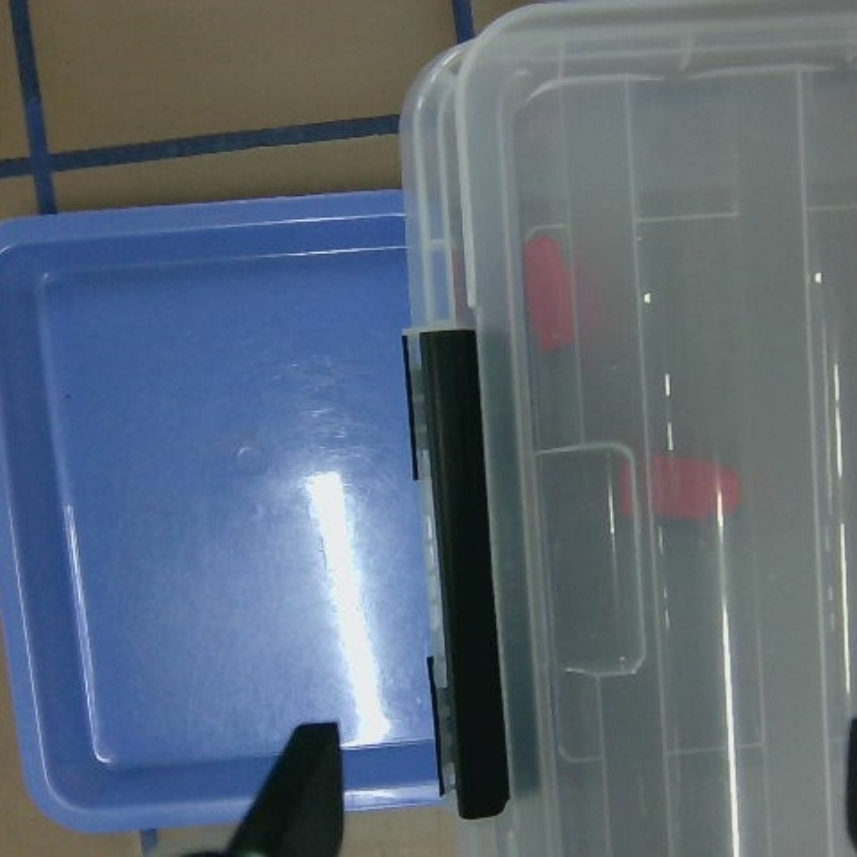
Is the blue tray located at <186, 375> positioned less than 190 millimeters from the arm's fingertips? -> No.
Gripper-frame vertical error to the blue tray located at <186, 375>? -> 57 millimeters up.
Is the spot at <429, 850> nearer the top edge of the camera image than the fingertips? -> No.
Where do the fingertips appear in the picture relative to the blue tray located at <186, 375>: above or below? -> Below.
